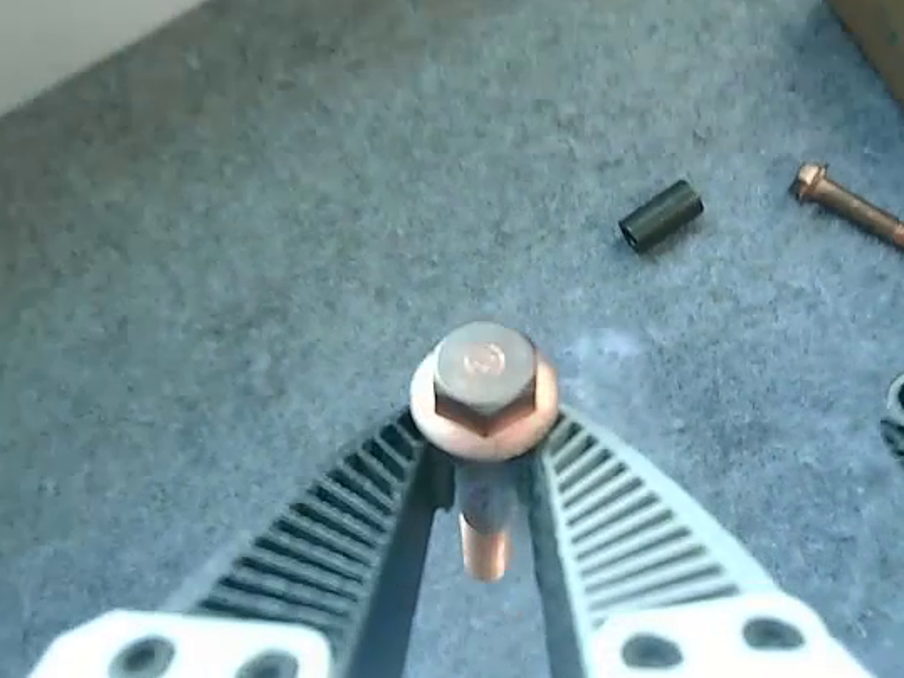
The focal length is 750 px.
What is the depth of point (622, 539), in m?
0.093
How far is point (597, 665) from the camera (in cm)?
7.3
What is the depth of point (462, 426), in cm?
11.4
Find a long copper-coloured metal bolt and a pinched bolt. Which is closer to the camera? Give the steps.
Long copper-coloured metal bolt: at (812, 185), depth ≈ 32.1 cm
Pinched bolt: at (488, 362), depth ≈ 11.3 cm
Depths: 11.3 < 32.1
Closer: pinched bolt
